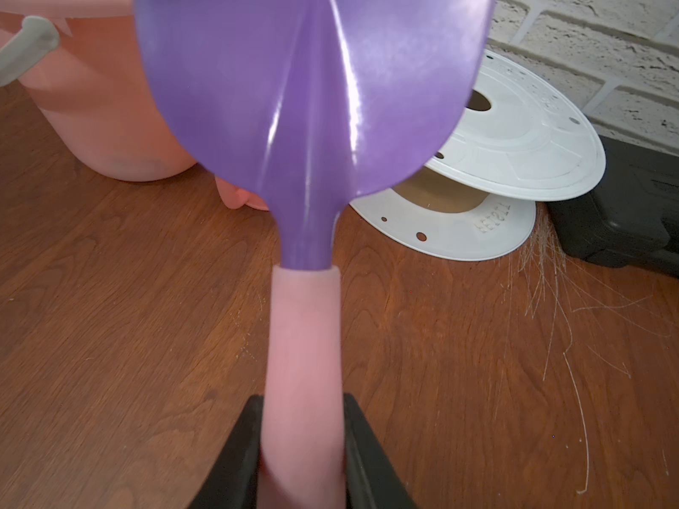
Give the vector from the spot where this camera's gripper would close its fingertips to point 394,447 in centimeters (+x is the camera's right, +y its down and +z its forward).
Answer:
(5.4, 9.5, 14.4)

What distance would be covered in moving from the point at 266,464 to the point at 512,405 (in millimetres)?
290

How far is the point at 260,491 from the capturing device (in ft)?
0.193

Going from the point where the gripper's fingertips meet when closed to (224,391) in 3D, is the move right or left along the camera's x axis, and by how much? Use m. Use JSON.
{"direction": "left", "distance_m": 0.085}

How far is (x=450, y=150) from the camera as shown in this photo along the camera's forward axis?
29.1cm

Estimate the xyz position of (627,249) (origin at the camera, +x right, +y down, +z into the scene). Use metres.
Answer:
(0.320, -0.006, 0.365)

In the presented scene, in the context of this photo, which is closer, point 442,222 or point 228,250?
point 228,250

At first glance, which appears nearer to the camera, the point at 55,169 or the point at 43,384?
the point at 43,384

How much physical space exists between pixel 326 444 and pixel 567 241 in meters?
0.443

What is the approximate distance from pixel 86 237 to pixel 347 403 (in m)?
0.326

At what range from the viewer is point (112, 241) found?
0.869 feet

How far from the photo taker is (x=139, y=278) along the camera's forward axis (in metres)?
0.255

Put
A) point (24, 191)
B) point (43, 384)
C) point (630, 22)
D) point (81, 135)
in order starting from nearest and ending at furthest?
point (43, 384) → point (81, 135) → point (24, 191) → point (630, 22)

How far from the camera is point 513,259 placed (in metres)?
0.379

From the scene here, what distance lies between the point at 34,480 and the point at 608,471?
1.457 feet

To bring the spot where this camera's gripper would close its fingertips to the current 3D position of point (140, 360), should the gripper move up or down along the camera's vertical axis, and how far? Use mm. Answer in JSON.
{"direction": "down", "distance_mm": 33}

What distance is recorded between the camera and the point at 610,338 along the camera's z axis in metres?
0.350

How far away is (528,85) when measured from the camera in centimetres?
40.4

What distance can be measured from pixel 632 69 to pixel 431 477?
23.19 inches

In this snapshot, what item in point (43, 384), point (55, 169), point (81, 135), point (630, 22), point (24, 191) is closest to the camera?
point (43, 384)

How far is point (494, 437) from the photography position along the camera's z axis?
0.867 feet

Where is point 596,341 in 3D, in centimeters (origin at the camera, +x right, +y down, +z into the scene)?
(27.0, 8.6, 34.4)

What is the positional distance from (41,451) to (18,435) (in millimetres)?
21

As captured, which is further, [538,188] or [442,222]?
[442,222]

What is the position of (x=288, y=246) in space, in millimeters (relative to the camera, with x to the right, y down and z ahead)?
(-13, -2, 69)

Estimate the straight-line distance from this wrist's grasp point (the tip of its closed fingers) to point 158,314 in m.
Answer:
0.214

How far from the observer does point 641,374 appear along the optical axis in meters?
0.335
